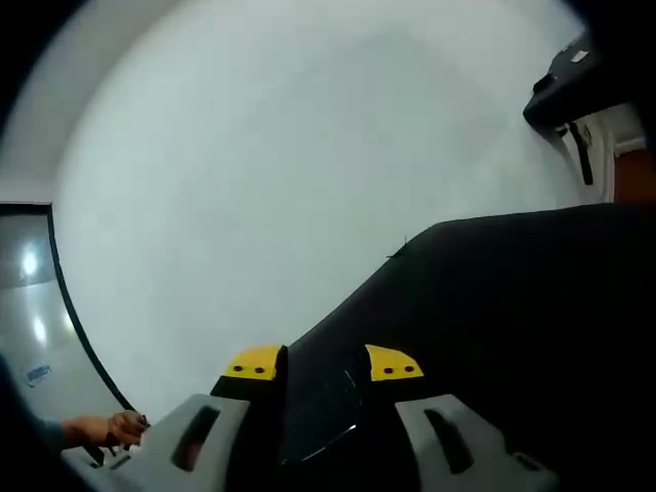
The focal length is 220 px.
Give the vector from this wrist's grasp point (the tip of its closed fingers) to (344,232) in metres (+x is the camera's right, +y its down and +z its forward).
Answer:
(0.021, -0.080, 0.277)

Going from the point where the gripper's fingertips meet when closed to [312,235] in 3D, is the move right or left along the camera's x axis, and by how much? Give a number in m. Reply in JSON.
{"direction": "left", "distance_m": 0.040}

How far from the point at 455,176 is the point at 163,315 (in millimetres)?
788

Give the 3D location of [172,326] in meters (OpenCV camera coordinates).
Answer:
(-0.411, 0.216, 0.436)

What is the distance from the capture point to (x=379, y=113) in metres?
0.382

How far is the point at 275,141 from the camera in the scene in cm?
39.9

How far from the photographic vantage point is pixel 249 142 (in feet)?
1.317

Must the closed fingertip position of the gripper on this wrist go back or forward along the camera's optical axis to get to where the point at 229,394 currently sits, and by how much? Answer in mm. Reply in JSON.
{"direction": "back", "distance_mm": 67}

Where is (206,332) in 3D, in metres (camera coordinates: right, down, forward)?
(-0.291, 0.211, 0.431)

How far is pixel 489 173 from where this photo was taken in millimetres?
379

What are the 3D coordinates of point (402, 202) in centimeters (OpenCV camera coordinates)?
(14.4, -8.3, 39.4)

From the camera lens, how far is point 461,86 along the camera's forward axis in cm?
36.4

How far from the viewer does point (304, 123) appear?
39.3cm

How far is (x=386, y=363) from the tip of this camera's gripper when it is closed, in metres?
0.046

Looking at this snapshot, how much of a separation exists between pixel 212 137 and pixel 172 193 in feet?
0.543

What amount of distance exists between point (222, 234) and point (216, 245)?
0.029 metres

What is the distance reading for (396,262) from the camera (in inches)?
13.11

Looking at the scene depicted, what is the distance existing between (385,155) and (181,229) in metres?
0.475

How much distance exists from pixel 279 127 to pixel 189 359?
24.58 inches

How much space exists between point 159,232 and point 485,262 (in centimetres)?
62.4

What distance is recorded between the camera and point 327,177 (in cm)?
39.8

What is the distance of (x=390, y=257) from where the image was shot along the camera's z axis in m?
0.387
